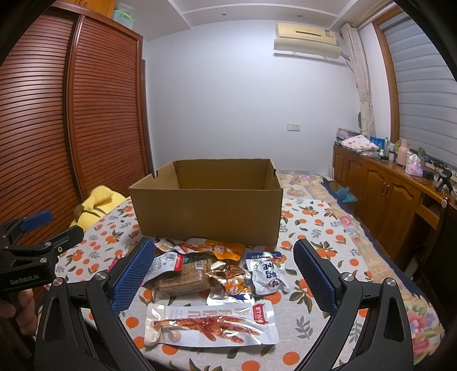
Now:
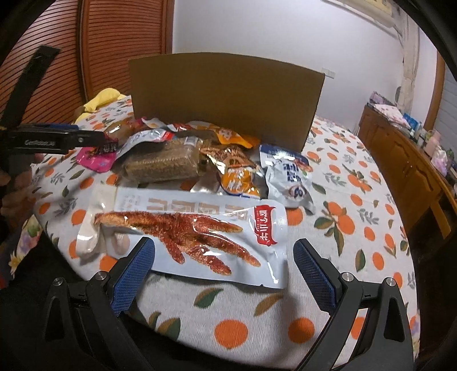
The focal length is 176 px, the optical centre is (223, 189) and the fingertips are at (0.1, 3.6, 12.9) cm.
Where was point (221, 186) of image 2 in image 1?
[225, 291]
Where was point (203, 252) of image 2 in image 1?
[226, 334]
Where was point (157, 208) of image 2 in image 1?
[195, 315]
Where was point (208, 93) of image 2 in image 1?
[200, 218]
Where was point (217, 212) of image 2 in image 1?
[230, 313]
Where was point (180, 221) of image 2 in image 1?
[210, 320]
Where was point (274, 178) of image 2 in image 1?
[258, 278]
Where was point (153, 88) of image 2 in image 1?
[155, 213]
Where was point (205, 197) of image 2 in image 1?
[222, 306]
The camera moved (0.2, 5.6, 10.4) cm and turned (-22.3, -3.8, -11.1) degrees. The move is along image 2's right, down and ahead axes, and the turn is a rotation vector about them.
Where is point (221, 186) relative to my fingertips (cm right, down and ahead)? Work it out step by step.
In image 1: (225, 291)
Lens distortion: too large to triangulate
Estimated depth: about 16.1 cm
Right of the camera = (x - centre x) * depth / focal length = (221 - 223) * 16.1 / 176 = -0.2 cm
Down from the camera = (y - centre y) * depth / focal length = (186 - 189) * 16.1 / 176 = -0.3 cm
Offset = (right, down, depth) - fingertips = (-0.2, -0.3, 16.1) - (0.1, 3.6, 12.9) = (-0.3, -3.9, 3.2) cm
Between the fingers? no
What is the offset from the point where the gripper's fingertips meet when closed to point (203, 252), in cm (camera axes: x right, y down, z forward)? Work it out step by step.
In image 1: (226, 334)
Lens distortion: too large to triangulate
Estimated depth: about 11.4 cm
Right of the camera: about -1.4 cm
Down from the camera: about 4.3 cm
Offset = (right, down, depth) - fingertips = (-1.4, 4.3, 11.4) - (0.1, 3.6, 12.9) = (-1.5, 0.7, -1.5) cm
Between the fingers? yes
